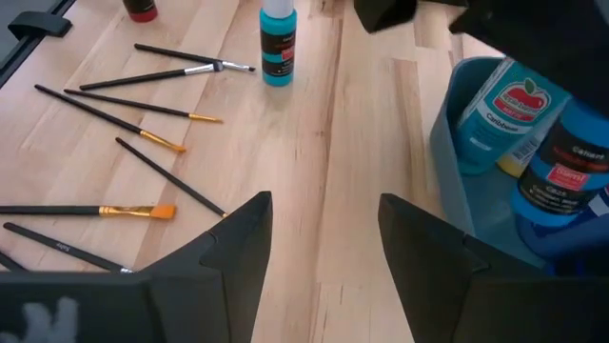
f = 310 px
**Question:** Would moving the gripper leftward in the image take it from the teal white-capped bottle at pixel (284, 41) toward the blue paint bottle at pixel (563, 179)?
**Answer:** No.

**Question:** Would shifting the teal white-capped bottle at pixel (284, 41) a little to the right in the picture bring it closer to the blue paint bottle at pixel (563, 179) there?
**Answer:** Yes.

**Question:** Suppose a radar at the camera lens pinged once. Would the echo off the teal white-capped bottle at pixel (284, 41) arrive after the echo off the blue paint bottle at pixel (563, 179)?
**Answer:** Yes.

